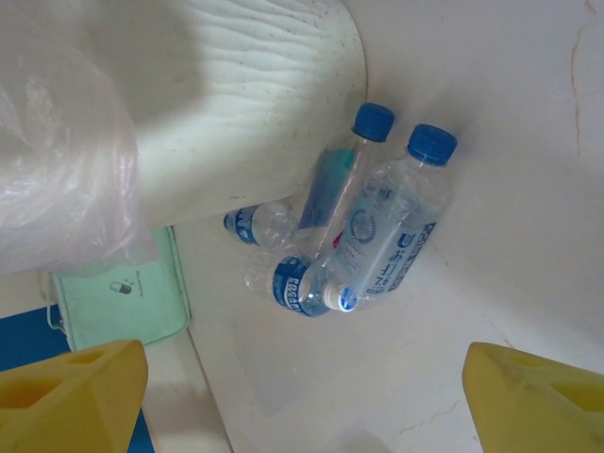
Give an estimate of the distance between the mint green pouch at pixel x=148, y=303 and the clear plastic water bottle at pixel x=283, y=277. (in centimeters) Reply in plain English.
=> As the crow flies, the mint green pouch at pixel x=148, y=303 to the clear plastic water bottle at pixel x=283, y=277 is 47.0 cm.
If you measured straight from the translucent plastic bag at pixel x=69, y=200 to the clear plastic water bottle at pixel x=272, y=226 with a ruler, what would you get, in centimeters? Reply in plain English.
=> From the translucent plastic bag at pixel x=69, y=200 to the clear plastic water bottle at pixel x=272, y=226 it is 23.1 cm.
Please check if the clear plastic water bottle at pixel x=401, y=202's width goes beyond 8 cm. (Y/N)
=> N
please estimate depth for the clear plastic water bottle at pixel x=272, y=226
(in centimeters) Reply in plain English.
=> From where the picture was taken, the clear plastic water bottle at pixel x=272, y=226 is about 40.5 cm away.
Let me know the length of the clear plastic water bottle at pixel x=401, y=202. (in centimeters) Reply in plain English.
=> The real-world length of the clear plastic water bottle at pixel x=401, y=202 comes to approximately 14.9 cm.
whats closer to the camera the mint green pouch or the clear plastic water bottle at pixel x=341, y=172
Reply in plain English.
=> From the camera's viewpoint, the closer of the mint green pouch and the clear plastic water bottle at pixel x=341, y=172 is the clear plastic water bottle.
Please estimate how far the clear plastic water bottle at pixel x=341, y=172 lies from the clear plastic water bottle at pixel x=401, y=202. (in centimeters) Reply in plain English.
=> The segment joining the clear plastic water bottle at pixel x=341, y=172 and the clear plastic water bottle at pixel x=401, y=202 has a length of 6.7 cm.
